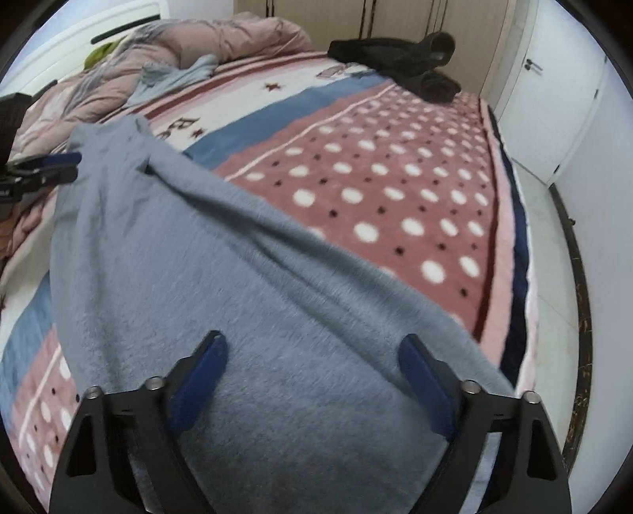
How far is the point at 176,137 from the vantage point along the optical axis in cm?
27.0

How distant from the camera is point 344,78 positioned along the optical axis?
0.448 meters

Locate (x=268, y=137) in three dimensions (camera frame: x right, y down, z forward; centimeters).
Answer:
(-5.1, -15.7, 25.9)

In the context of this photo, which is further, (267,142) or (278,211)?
(267,142)

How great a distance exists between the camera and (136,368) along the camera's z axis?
0.107 meters

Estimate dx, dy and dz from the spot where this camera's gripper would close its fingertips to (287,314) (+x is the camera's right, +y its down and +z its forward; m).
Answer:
(-0.014, -0.011, 0.002)

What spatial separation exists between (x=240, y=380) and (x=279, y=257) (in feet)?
0.238

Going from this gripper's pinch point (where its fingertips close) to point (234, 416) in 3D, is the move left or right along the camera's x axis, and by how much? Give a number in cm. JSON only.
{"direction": "left", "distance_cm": 3.9}

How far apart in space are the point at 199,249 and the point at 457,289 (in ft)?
0.610

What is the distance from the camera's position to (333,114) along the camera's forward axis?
0.308 meters

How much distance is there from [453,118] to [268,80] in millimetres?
408

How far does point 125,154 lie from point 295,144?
0.742 feet

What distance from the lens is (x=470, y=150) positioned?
0.295 m

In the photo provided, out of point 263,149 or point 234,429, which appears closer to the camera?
point 234,429

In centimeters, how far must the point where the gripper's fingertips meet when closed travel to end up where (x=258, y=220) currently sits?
7.8

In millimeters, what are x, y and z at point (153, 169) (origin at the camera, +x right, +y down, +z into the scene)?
(-169, -107, 206)

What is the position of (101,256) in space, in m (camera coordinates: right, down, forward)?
(-0.176, -0.011, 0.148)

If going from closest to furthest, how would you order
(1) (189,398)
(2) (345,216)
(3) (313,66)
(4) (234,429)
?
1. (1) (189,398)
2. (4) (234,429)
3. (2) (345,216)
4. (3) (313,66)

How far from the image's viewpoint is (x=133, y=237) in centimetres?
16.4

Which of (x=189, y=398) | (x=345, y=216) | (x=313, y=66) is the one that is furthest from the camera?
(x=313, y=66)

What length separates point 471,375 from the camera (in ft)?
0.354

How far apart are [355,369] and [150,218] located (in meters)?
0.197

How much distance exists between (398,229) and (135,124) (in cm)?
42.5

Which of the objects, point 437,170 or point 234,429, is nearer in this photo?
point 234,429

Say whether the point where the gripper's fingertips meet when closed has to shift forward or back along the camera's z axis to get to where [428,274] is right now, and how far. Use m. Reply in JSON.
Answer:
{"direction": "forward", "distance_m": 0.031}

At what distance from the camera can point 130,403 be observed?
53 millimetres

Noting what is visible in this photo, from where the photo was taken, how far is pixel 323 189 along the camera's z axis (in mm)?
205
